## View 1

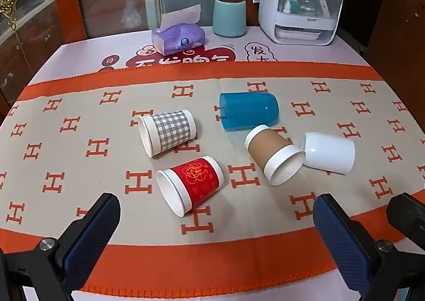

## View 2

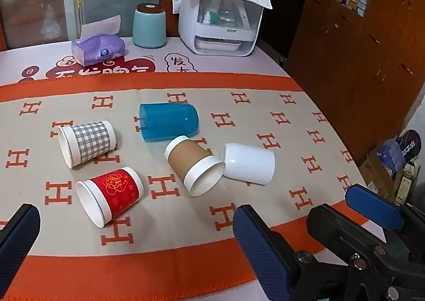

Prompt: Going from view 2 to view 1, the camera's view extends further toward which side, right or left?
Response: left

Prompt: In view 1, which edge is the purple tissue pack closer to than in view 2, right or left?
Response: right

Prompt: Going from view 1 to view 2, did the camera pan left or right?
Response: right

